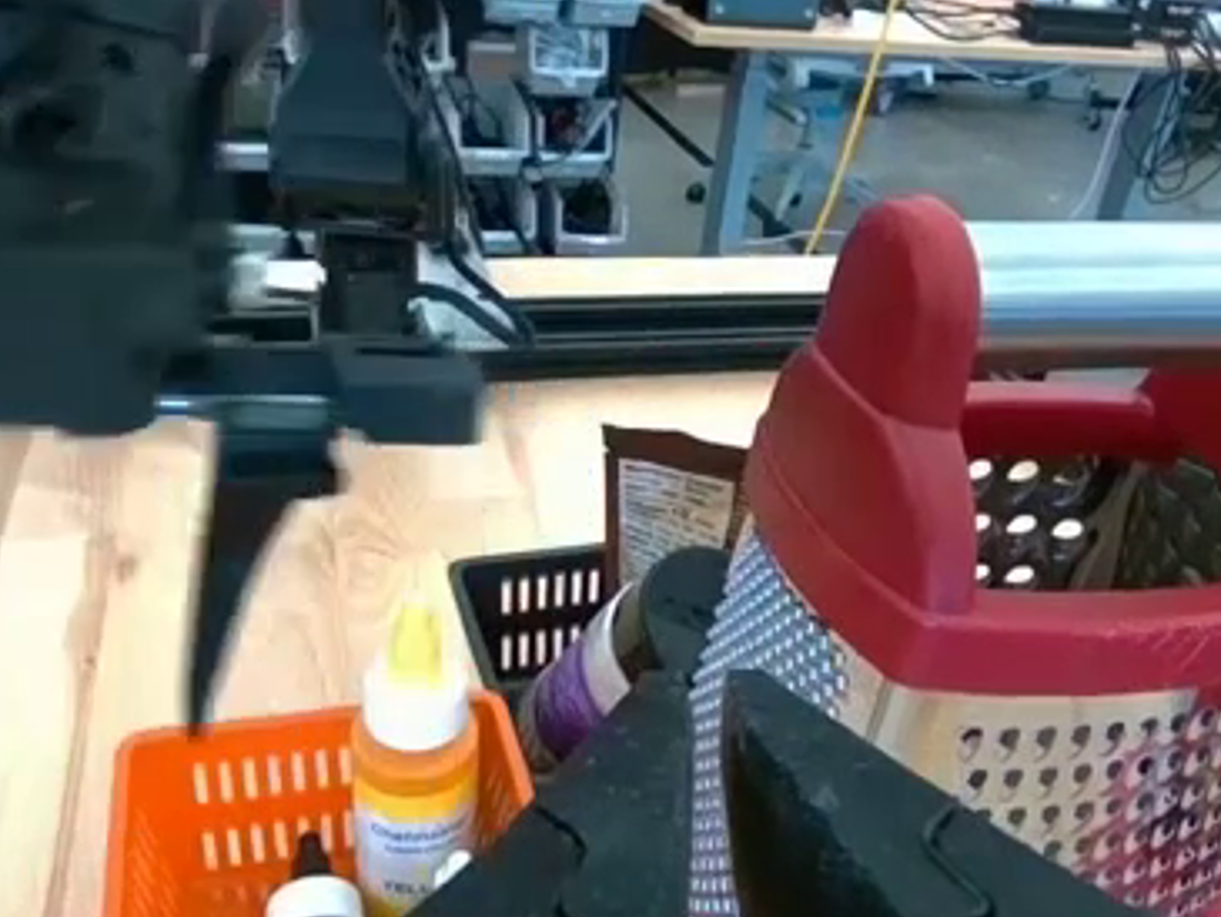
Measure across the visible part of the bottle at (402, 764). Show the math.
Physical size ≈ 3.3 cm
Edge pixels: (352, 764), (476, 764)
Size in pixels = 476 − 352 = 124 px
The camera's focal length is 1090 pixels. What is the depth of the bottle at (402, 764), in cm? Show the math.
Depth = focal length × physical size ÷ size in pixels = 1090 × 3.3 ÷ 124 = 29.0 cm
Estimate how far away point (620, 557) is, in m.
0.37
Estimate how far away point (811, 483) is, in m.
0.20
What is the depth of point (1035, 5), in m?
2.35
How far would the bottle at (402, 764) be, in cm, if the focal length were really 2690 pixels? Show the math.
Depth = focal length × physical size ÷ size in pixels = 2690 × 3.3 ÷ 124 = 71.6 cm
